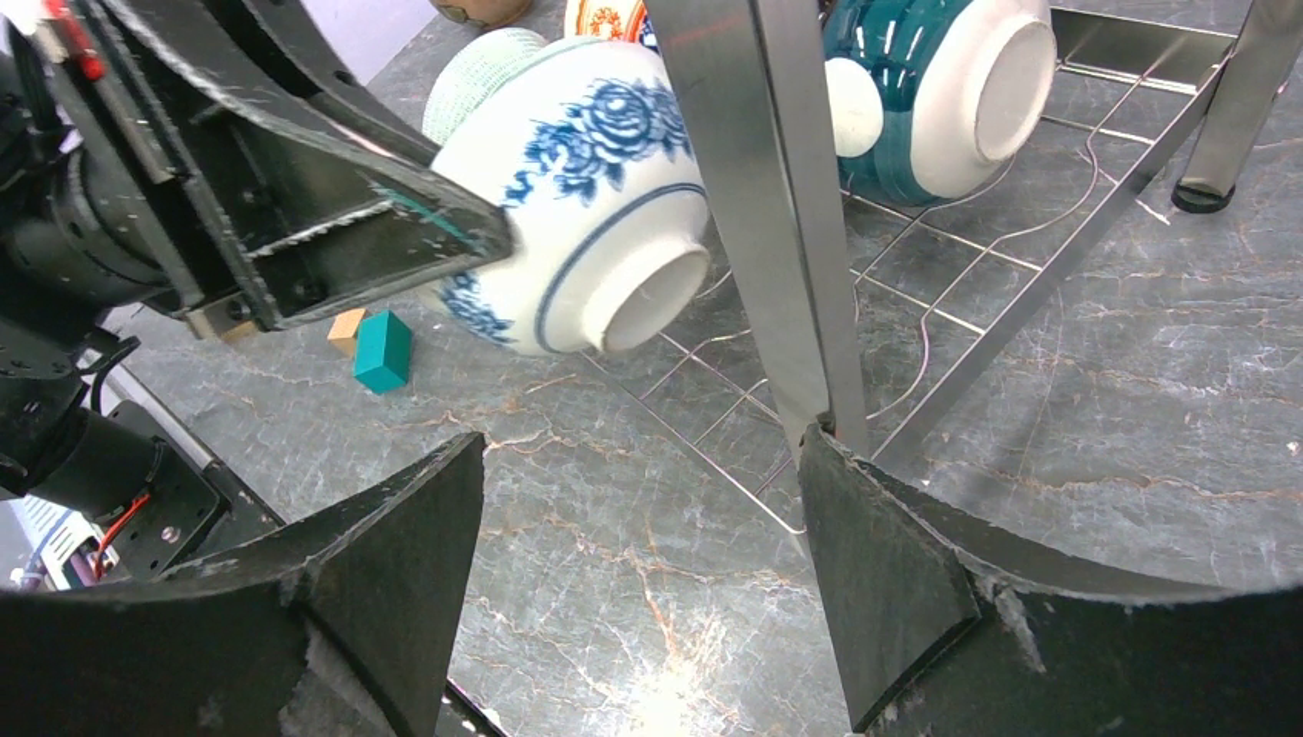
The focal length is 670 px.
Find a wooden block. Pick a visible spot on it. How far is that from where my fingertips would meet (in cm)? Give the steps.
Where the fingertips would meet: pixel (641, 445), depth: about 15.0 cm
Wooden block: pixel (381, 361), depth: about 43.3 cm
Ahead = object depth - fingertip depth = 43.3 - 15.0 = 28.3 cm
Right of the fingertips: about -17.3 cm
Down from the fingertips: about -2.3 cm
Straight-line distance = sqrt(ahead^2 + right^2 + down^2) = sqrt(28.3^2 + (-17.3)^2 + (-2.3)^2) = 33.2 cm
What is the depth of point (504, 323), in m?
0.20
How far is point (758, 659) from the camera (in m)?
0.28
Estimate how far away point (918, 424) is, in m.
0.30
